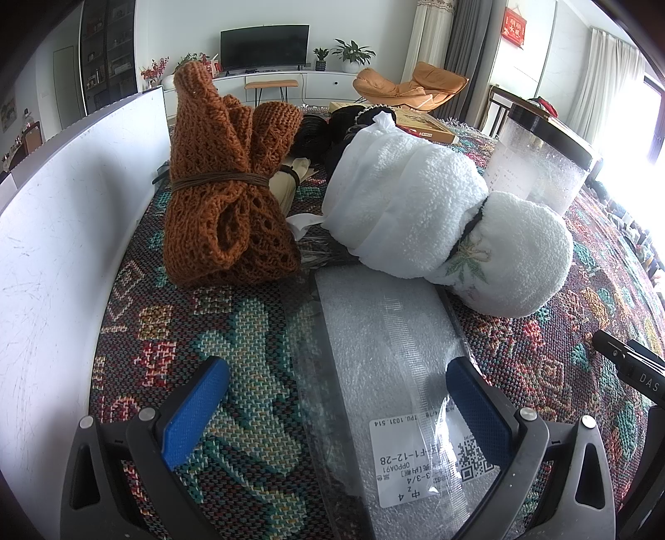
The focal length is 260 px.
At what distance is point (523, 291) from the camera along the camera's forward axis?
0.112 m

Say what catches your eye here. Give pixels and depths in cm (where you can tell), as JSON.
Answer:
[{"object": "white board", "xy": [71, 233]}, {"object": "bubble-wrap packet", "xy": [387, 374], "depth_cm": 11.7}, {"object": "rolled white towel", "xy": [437, 216], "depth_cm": 10.9}, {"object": "flat box", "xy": [424, 123], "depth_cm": 35.9}]

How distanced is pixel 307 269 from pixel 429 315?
7.7cm

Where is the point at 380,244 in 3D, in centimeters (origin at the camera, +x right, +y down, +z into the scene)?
(2.2, -2.1, 12.9)

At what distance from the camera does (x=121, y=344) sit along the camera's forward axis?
0.114 meters

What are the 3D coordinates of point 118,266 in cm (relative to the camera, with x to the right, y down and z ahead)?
(-17.2, -1.6, 14.7)

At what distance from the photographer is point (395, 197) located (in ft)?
0.368

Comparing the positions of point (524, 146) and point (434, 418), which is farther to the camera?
point (524, 146)

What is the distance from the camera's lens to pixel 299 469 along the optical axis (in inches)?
3.60

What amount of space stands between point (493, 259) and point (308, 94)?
2.790 meters

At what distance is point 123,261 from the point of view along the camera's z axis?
0.499 ft

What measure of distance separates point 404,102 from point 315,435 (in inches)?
77.52

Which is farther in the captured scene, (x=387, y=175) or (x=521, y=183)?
(x=521, y=183)

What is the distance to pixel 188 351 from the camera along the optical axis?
12.1 cm

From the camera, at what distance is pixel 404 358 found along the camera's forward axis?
123 mm

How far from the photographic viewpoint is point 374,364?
12.0cm

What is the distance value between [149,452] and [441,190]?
0.143 m

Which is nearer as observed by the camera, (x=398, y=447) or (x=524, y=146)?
(x=398, y=447)
